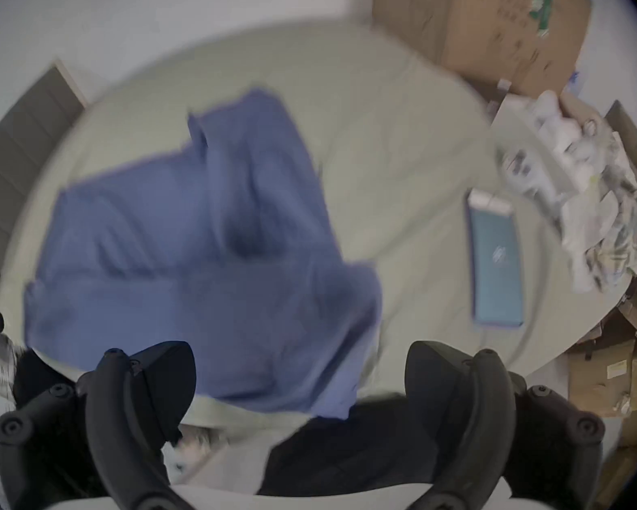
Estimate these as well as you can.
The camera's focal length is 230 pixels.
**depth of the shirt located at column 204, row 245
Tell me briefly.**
Looks like 22.1 centimetres.

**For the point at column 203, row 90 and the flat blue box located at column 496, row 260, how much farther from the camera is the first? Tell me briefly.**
Depth difference is 15.4 centimetres.

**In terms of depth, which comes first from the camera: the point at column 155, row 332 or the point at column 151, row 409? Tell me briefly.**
The point at column 151, row 409 sits closer.

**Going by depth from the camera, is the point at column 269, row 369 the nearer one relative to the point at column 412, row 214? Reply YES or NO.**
YES.

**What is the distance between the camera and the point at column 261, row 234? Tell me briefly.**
Roughly 22.6 centimetres from the viewpoint.

